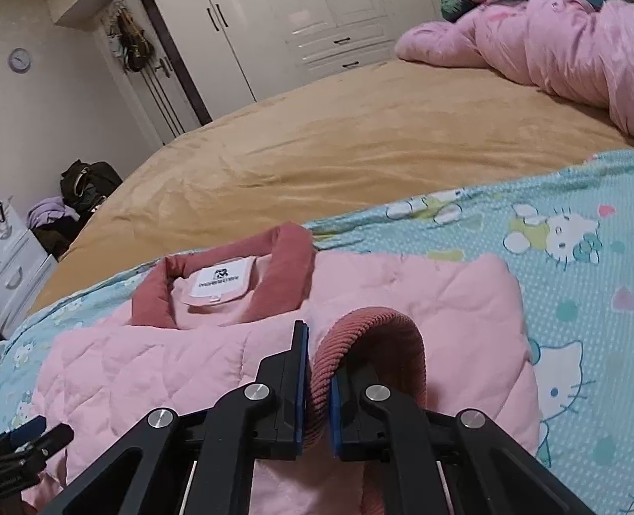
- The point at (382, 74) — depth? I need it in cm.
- 106 cm
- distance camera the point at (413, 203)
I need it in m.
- 0.36 m
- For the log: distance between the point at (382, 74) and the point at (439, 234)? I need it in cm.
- 104 cm
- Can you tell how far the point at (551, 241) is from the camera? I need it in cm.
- 25 cm
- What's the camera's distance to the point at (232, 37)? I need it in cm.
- 184 cm
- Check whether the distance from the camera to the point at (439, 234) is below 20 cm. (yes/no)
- no
